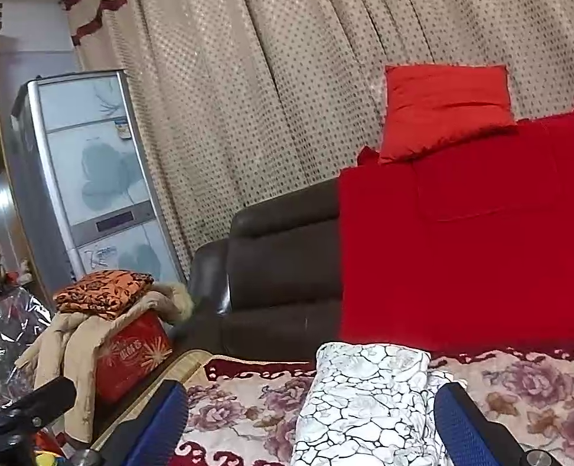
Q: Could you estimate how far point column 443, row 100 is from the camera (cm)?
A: about 102.9 centimeters
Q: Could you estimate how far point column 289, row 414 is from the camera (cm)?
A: about 72.5 centimeters
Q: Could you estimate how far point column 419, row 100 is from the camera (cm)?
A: about 107.3 centimeters
